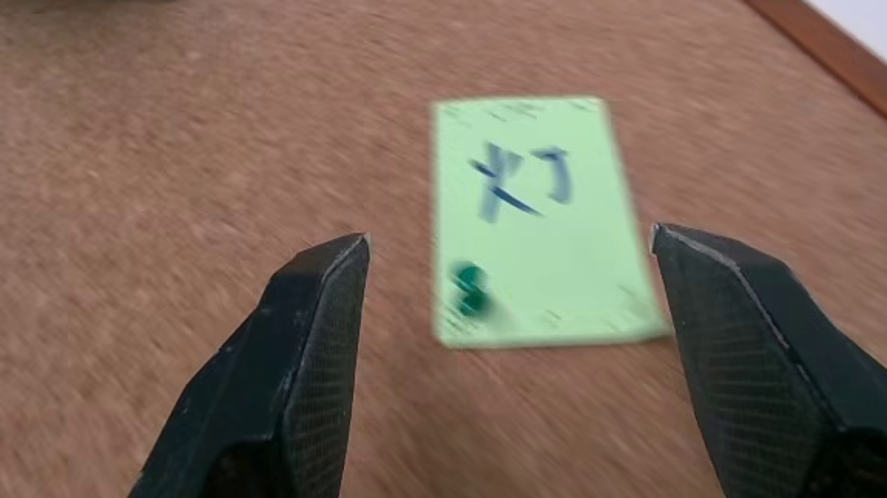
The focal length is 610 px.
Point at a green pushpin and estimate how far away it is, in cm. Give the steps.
Position in the image: (471, 278)
Edges: (468, 264), (474, 314)
Size in pixels = √((474 − 468)² + (314 − 264)²) = 50 px
Physical size ≈ 1.2 cm
Distance from the camera = focal length × physical size / size in pixels = 610 × 1.2 / 50 = 14.6 cm
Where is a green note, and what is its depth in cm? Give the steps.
Position in the image: (540, 249)
Edges: (435, 224), (634, 220)
Size in pixels = √((634 − 435)² + (224 − 220)²) = 199 px
Physical size ≈ 5.0 cm
Distance from the camera = focal length × physical size / size in pixels = 610 × 5.0 / 199 = 15.3 cm
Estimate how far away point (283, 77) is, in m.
0.18
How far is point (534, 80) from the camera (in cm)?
18.4
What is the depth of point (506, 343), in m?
0.13
